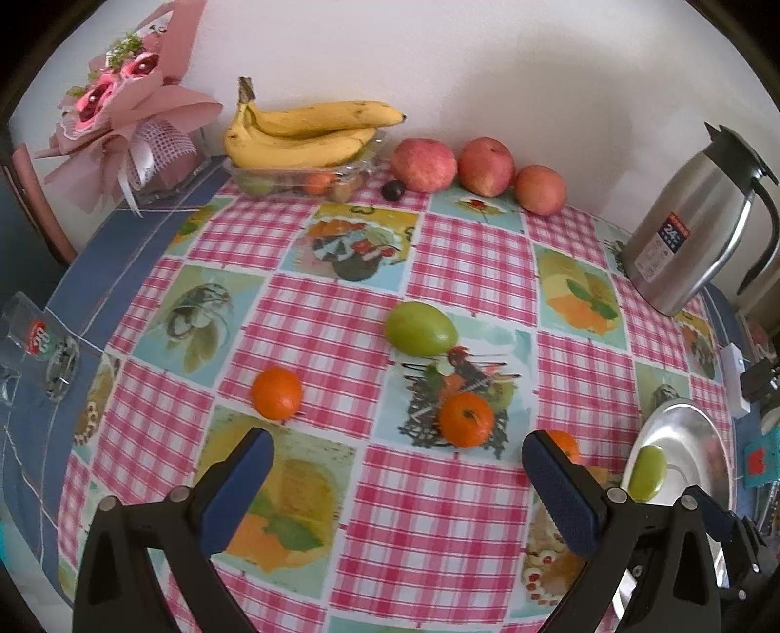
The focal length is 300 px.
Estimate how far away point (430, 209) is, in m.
0.316
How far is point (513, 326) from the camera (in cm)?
24.6
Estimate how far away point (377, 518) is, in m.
0.169
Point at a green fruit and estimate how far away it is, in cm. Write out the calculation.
Location: (418, 328)
Endpoints: (387, 319), (456, 342)
Size in the image = √((456 − 387)² + (342 − 319)²) = 73 px
True size ≈ 5.2 cm
Distance = focal length × true size / size in the image = 300 × 5.2 / 73 = 21.4 cm
